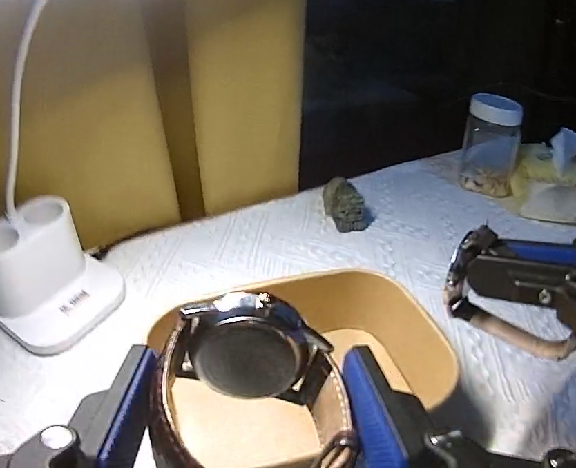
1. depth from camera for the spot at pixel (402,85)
59.8 cm
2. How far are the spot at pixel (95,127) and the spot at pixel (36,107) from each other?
5.6 cm
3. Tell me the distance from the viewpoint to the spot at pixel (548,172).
42.4 cm
